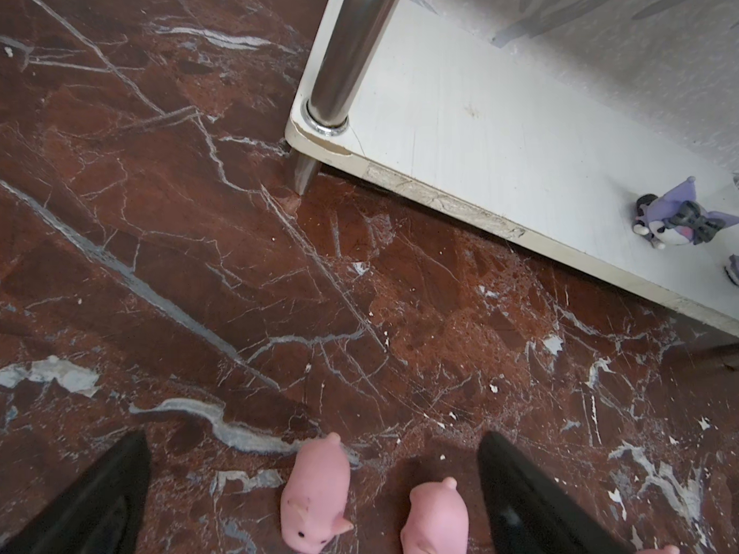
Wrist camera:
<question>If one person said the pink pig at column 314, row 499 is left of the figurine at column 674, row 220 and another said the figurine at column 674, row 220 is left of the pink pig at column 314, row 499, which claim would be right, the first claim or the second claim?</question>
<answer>the first claim</answer>
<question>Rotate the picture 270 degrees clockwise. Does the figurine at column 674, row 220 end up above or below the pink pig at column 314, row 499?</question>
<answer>above</answer>
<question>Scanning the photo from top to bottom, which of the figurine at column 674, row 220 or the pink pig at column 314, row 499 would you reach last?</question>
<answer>the pink pig</answer>
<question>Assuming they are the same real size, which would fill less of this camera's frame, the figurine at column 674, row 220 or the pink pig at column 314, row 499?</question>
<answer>the figurine</answer>
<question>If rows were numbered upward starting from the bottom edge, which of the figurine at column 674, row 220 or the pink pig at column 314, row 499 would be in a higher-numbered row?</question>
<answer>the figurine</answer>
